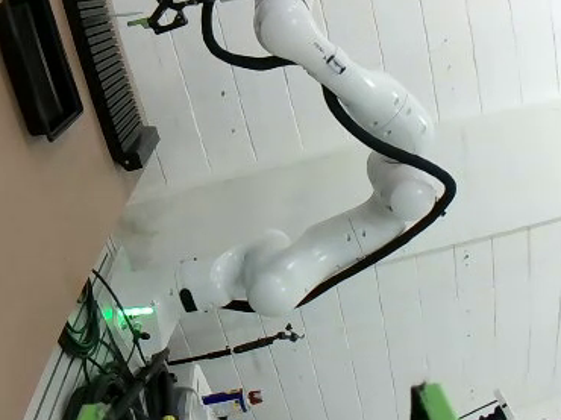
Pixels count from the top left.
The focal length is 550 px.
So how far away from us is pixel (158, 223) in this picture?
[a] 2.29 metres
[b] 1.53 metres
[a]

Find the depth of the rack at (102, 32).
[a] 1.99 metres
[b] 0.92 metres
[b]

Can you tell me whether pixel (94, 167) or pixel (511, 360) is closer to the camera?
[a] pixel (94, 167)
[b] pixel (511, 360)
[a]

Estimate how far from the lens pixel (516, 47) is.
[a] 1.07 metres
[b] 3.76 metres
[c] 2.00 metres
[c]

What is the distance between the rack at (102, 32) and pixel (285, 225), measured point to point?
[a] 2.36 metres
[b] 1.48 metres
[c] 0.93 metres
[b]

